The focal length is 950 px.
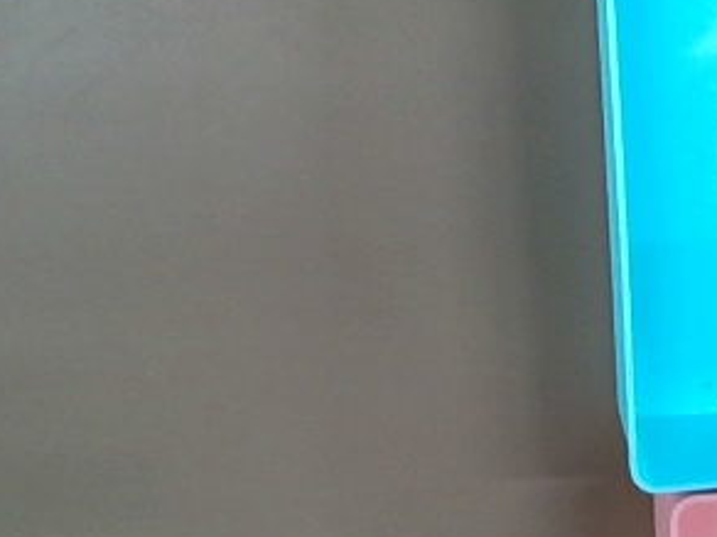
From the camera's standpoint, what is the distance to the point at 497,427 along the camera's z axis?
2.012 ft

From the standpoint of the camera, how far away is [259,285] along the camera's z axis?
61.9 centimetres

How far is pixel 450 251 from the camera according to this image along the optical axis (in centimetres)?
60.2

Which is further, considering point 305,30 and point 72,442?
point 72,442

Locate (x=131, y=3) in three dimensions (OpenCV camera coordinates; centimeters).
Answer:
(-13.9, -16.4, 60.4)

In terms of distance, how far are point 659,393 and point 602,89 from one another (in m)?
0.198

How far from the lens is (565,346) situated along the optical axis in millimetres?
601

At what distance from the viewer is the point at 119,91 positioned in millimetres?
612

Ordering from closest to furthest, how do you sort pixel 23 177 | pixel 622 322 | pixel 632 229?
pixel 622 322 < pixel 632 229 < pixel 23 177

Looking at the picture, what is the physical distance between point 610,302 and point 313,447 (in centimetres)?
21.5

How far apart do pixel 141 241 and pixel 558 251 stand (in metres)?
0.266

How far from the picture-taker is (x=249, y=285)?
61.9cm

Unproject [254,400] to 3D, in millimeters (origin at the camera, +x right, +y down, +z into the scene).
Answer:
(-66, 86, 629)

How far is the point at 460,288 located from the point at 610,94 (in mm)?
163

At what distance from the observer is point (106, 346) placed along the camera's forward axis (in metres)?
0.636

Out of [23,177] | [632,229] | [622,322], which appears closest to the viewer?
[622,322]

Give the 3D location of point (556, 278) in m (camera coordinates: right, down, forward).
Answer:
(0.126, 0.006, 0.596)

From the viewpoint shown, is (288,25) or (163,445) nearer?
(288,25)

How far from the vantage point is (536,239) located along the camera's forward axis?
23.39 inches

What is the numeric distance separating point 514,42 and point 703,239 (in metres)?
0.171

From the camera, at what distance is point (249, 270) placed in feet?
2.028

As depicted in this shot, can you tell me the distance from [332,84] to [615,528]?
34.1 centimetres
